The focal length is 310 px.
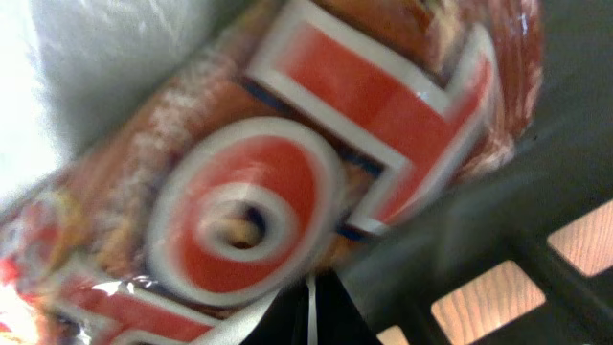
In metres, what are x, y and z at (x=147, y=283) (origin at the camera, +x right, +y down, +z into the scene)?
(-0.041, 0.028, 0.079)

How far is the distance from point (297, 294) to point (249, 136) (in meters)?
0.040

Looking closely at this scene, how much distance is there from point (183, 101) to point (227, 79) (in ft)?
0.035

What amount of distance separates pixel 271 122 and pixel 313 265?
1.61 inches

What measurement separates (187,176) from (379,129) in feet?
0.149

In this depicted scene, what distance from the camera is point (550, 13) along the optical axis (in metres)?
0.074

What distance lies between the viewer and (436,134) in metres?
0.074

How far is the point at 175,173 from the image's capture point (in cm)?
7.0

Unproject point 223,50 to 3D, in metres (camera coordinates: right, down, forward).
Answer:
(-0.018, -0.026, 0.065)

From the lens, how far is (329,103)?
6.9 cm

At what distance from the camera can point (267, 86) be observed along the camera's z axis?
66mm

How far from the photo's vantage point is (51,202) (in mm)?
72

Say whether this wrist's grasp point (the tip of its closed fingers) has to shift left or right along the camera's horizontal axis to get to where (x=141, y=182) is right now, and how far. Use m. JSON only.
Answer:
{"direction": "left", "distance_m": 0.037}

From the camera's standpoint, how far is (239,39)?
2.51 inches

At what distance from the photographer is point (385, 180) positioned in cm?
7.8

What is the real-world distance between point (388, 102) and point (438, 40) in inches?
0.66

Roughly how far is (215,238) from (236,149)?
0.024 m

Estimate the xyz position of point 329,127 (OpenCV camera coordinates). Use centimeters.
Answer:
(0.5, -1.0, 7.1)

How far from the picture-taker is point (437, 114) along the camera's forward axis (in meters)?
0.073

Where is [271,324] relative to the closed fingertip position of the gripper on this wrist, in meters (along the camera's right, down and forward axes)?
(-0.006, -0.004, -0.033)

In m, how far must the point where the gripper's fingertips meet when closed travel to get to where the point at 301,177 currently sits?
0.039
